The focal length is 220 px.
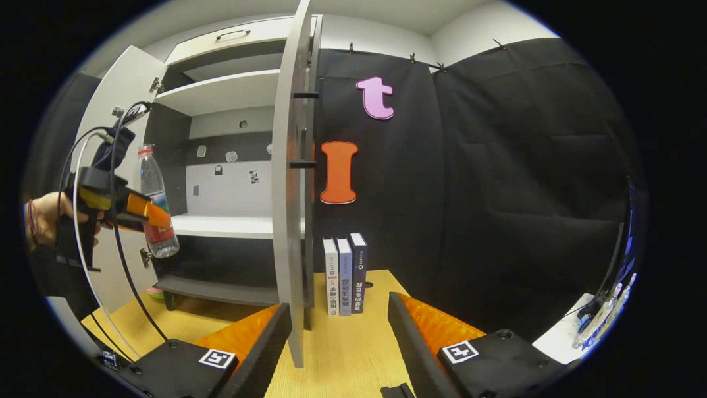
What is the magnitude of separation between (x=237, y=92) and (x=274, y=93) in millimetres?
125

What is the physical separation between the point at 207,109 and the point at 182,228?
0.522 m

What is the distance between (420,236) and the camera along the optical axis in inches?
39.62

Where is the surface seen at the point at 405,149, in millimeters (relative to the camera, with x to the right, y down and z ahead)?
(257, -275, 974)

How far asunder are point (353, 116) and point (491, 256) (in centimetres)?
96.3

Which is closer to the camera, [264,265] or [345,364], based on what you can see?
[345,364]

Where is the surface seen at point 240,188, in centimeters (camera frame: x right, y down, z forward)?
(-41.7, -5.2, 70.0)

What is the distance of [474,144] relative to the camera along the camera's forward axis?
864 millimetres

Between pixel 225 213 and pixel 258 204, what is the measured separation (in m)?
0.144

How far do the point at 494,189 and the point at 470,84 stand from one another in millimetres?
642

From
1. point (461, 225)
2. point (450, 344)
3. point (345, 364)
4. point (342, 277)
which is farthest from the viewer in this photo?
point (461, 225)

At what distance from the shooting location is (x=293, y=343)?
0.218 meters

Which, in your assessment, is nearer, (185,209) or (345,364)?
(345,364)

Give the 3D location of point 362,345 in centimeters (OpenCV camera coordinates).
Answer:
(3.7, 43.9, 43.0)

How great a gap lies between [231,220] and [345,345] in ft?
1.765

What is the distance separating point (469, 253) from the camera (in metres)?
0.864

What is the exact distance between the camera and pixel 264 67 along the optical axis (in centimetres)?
55.7

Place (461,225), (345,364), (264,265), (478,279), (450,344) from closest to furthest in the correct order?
(450,344) < (345,364) < (264,265) < (478,279) < (461,225)

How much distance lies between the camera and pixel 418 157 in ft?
3.236

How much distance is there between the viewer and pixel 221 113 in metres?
0.644

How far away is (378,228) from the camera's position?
0.971 meters

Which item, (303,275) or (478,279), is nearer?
(303,275)

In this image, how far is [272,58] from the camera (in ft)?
1.675
